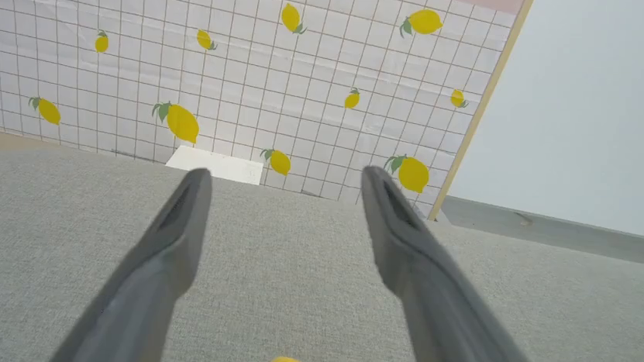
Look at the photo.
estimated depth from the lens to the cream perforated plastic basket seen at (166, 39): not in the image
